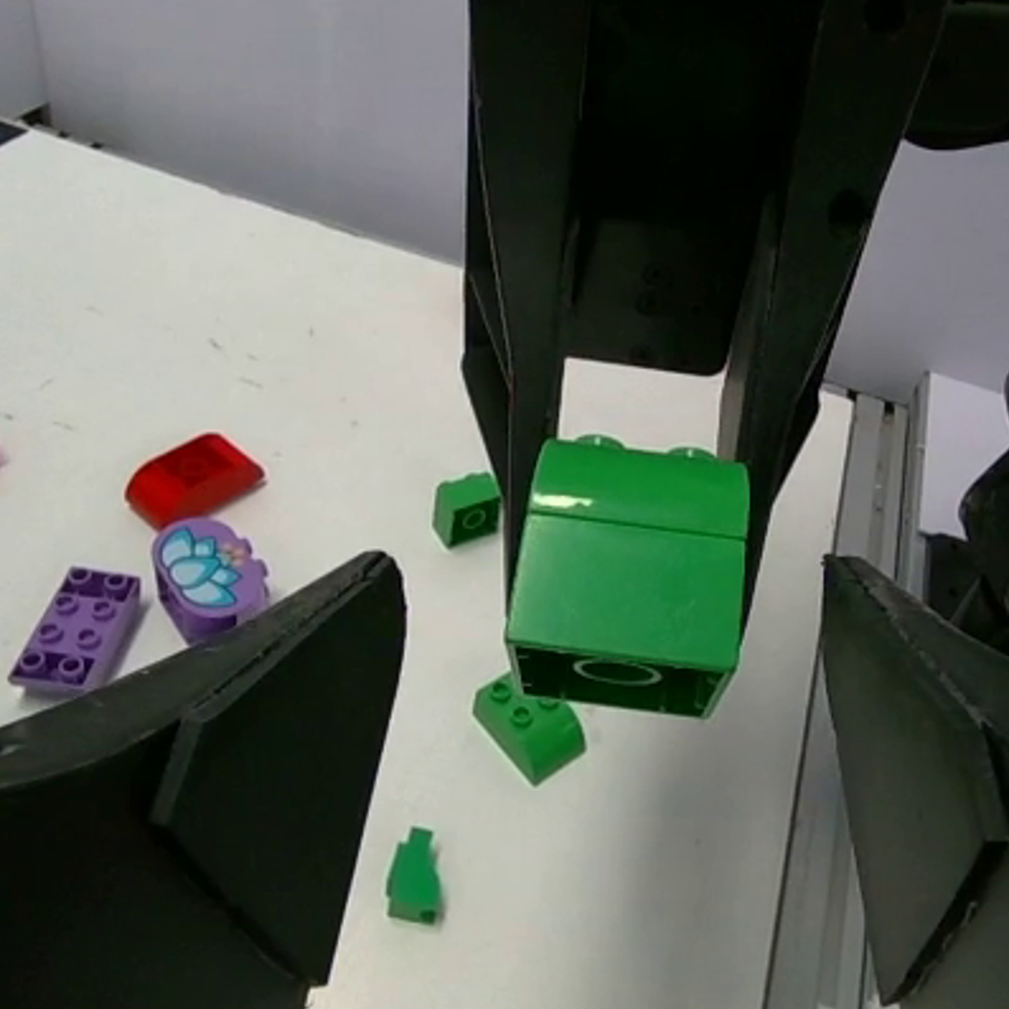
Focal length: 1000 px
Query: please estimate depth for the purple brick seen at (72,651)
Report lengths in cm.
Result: Its depth is about 43.1 centimeters.
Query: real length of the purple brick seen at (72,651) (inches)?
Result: It measures roughly 2.4 inches.
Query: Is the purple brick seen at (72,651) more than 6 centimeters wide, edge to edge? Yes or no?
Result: No
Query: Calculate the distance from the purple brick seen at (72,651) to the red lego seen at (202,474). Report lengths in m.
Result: Best guess: 0.118 meters.
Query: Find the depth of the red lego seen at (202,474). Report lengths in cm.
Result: 51.9 centimeters, roughly.
